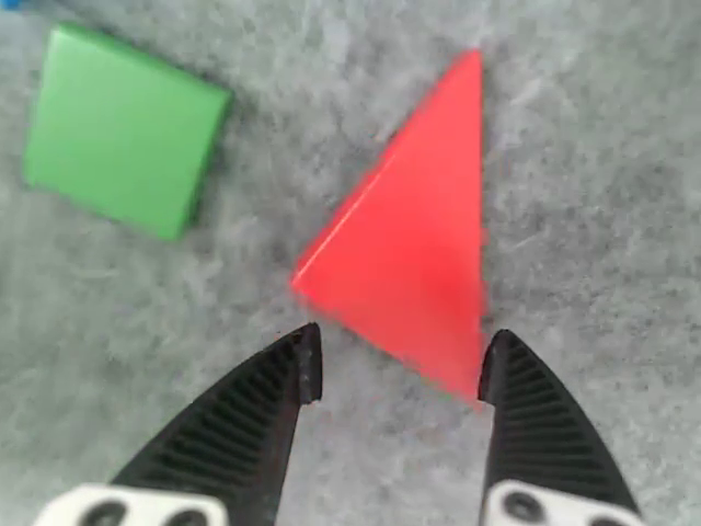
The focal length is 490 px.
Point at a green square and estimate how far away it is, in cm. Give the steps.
Pixel: (121, 132)
Opposite edges: (89, 207), (148, 57)
Apparent size = √((148 − 89)² + (207 − 57)²) = 161 px
True size ≈ 3.7 cm
Depth = focal length × true size / apparent size = 490 × 3.7 / 161 = 11.3 cm
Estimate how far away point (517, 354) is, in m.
0.12
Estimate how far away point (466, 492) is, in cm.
17.7
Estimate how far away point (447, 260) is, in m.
0.13
